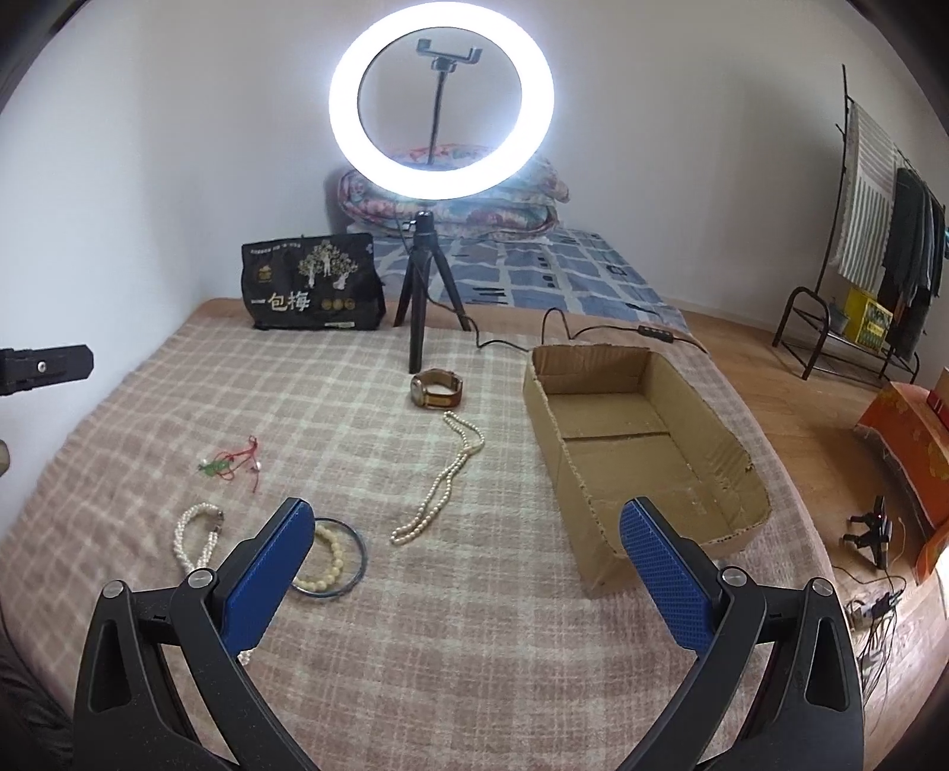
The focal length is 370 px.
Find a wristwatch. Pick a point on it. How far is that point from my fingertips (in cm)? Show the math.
Where the fingertips would meet: at (469, 495), depth ≈ 12.9 cm
Wristwatch: at (423, 381), depth ≈ 42.9 cm
Forward = object depth - fingertip depth = 42.9 - 12.9 = 30.0 cm
Right of the fingertips ≈ -5.2 cm
Down from the fingertips ≈ -5.1 cm
Distance = √(forward² + right² + down²) = √(30.0² + (-5.2)² + (-5.1)²) = 30.9 cm
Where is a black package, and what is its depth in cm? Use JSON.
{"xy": [321, 282], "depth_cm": 50.7}
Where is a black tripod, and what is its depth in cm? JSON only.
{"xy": [426, 250], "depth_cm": 43.9}
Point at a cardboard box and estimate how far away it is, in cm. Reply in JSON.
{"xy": [621, 429], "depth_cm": 37.0}
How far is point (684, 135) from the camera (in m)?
1.131
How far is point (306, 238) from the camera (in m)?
0.475
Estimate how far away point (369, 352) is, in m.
0.491
